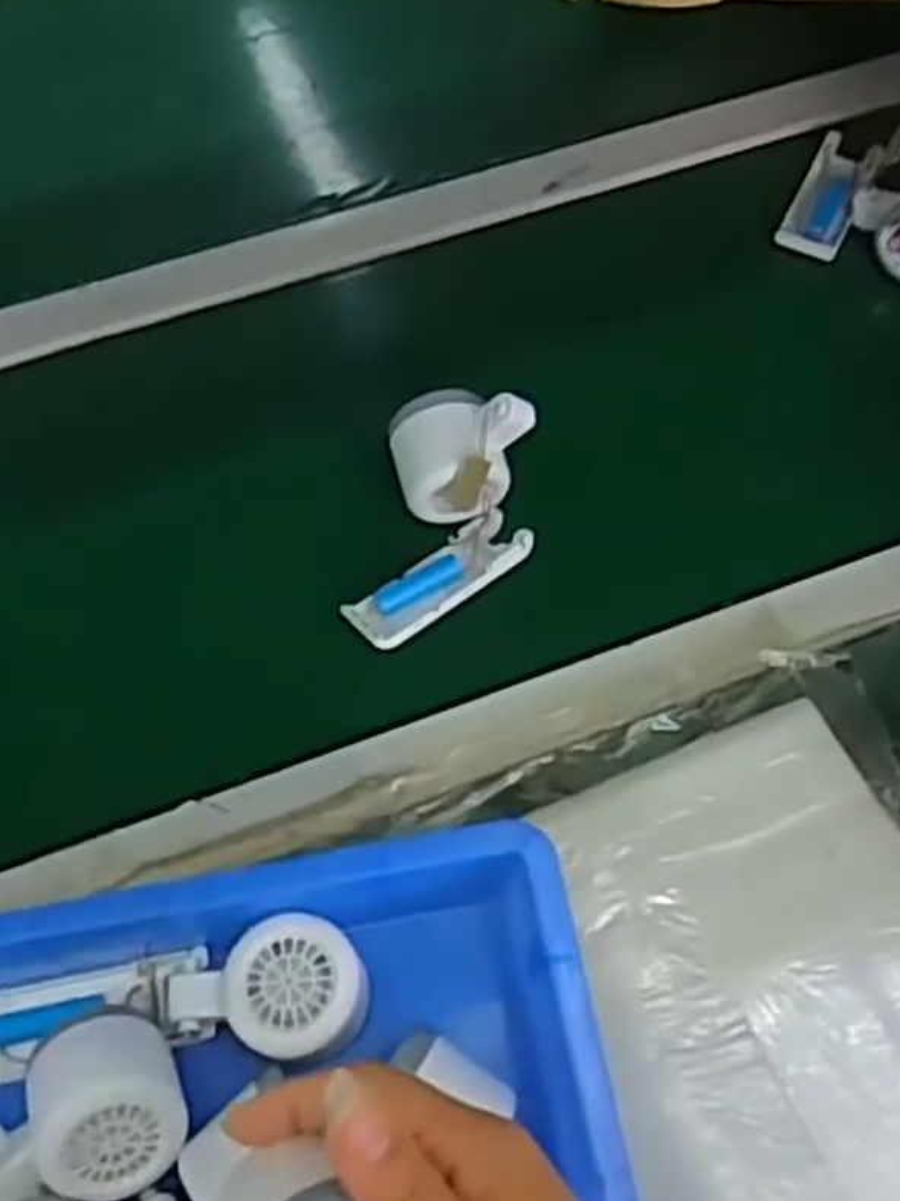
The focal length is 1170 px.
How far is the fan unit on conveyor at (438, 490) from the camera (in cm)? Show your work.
Endpoints: (462, 389), (391, 650)
Actual size ≈ 14.4 cm
Size in pixels = sqrt((462 - 391)^2 + (650 - 389)^2) = 270 px
Depth = focal length * actual size / size in pixels = 1170 * 14.4 / 270 = 62.4 cm
